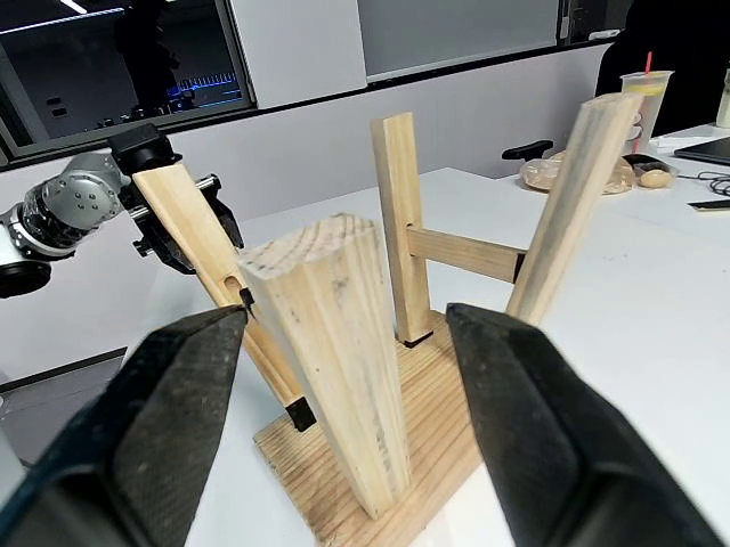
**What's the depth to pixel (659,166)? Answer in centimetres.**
60.8

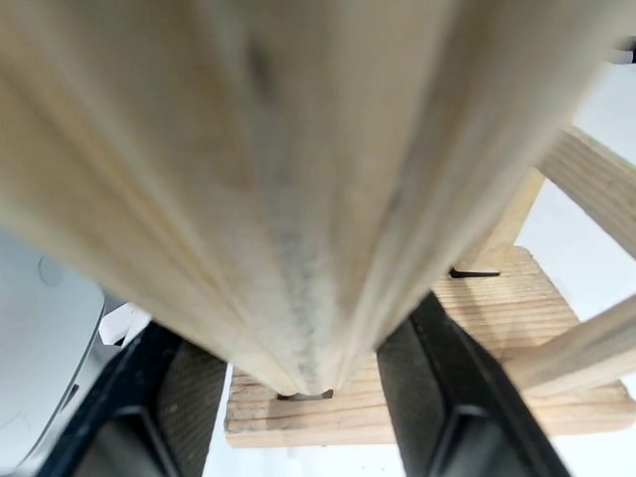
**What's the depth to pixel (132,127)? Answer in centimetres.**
3.9

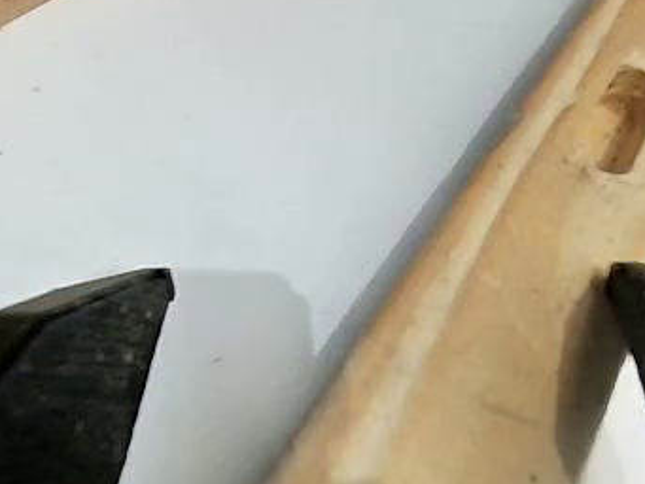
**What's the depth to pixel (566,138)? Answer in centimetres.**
10.6

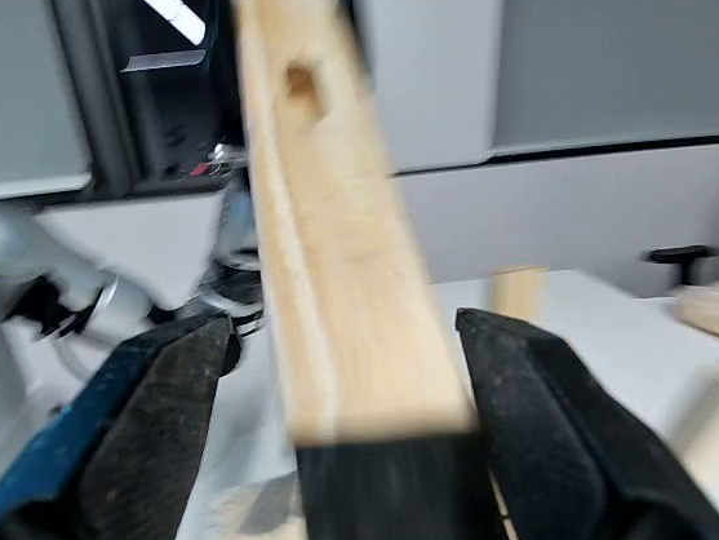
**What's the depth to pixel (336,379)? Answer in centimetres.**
8.7

